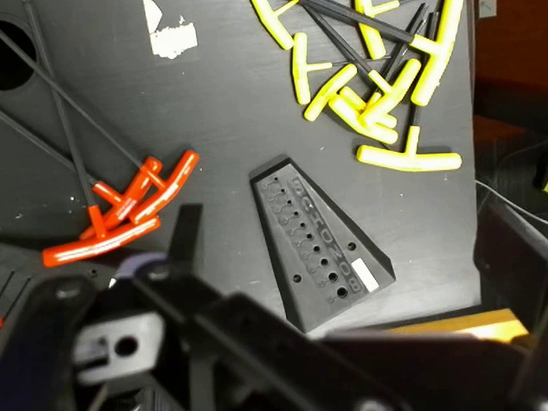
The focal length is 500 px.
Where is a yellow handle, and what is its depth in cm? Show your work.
Location: (269, 16)
Edge pixels: (261, 21), (292, 5)
Span in pixels = √((292 − 261)² + (21 − 5)²) = 35 px
True span ≈ 4.0 cm
Depth = focal length × true span ÷ span in pixels = 500 × 4.0 ÷ 35 = 57.1 cm
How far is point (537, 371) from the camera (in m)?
0.076
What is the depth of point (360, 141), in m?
0.617
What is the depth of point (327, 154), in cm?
61.6
